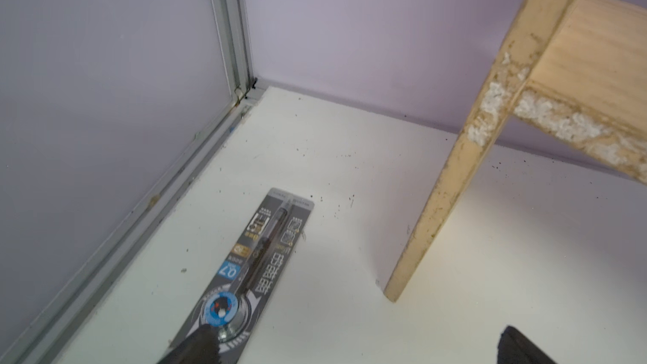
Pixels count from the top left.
gripper approach distance the grey pen pack (cm) = 11.1
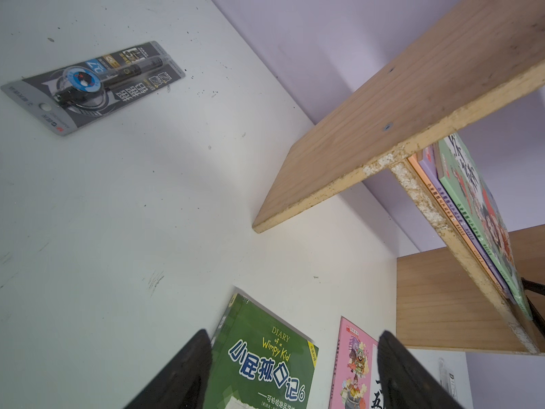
gripper approach distance the green cartoon book seen at (264, 357) (cm) = 10.7
